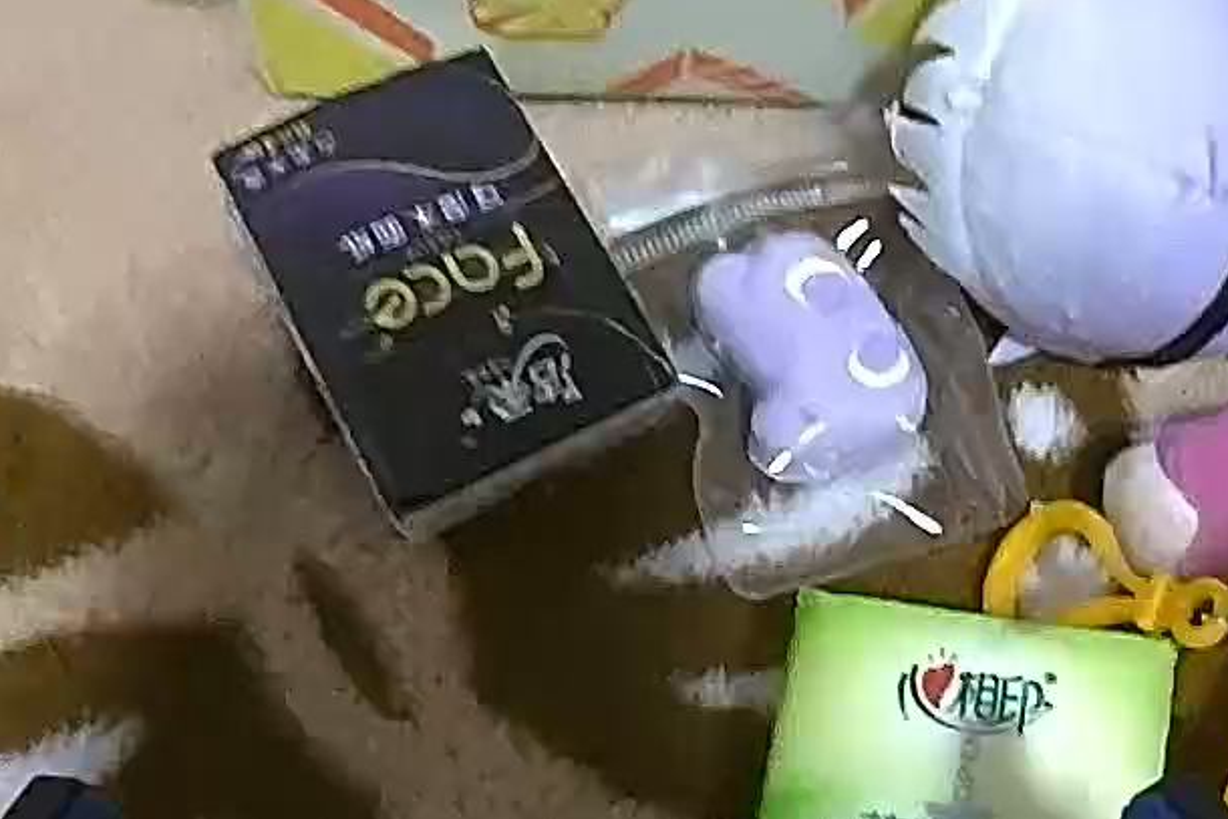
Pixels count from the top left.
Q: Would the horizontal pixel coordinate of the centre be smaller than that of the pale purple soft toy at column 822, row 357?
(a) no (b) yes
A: (b) yes
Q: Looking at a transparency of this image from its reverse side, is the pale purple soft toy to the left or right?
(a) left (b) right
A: (a) left
